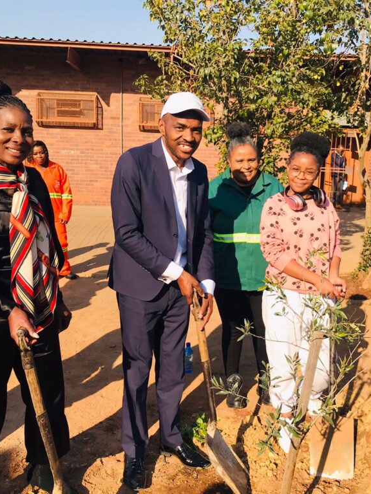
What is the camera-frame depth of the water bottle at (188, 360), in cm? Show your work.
Edge pixels: (188, 342), (188, 374)
Physical size parallel to the image plane ≈ 26.3 cm
Size in the image = 374 - 342 = 32 px
Focal length ≈ 490 px
Depth = focal length × physical size / size in the image = 490 × 26.3 / 32 = 402.7 cm
